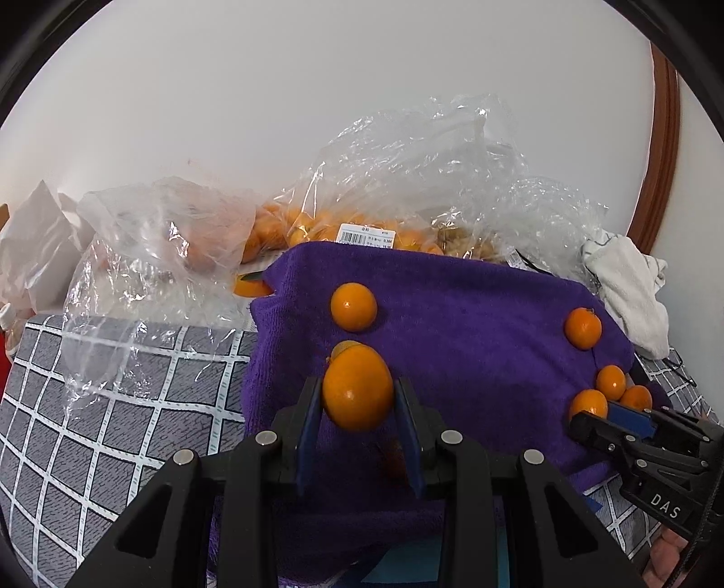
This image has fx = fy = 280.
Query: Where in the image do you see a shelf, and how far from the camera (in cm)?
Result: I can't answer that: there isn't a shelf in the photo.
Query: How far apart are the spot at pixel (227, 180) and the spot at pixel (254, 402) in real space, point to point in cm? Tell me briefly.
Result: ~32cm
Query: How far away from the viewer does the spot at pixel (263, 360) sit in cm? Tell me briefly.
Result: 13cm, roughly.
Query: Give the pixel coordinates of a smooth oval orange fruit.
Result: (357, 391)
